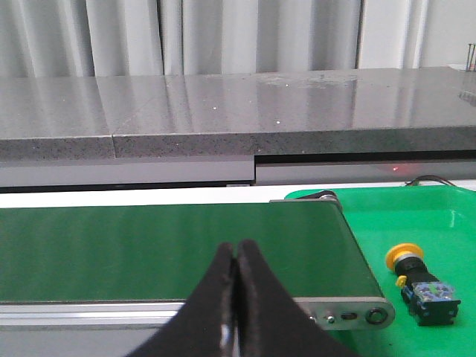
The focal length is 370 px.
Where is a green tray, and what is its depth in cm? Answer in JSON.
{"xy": [439, 216], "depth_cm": 50.3}
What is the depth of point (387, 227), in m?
0.49
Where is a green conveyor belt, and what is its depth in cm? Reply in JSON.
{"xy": [172, 246], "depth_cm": 33.8}
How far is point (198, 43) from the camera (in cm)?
109.5
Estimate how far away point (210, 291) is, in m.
0.08
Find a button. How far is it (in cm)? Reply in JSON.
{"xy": [418, 279], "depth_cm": 34.6}
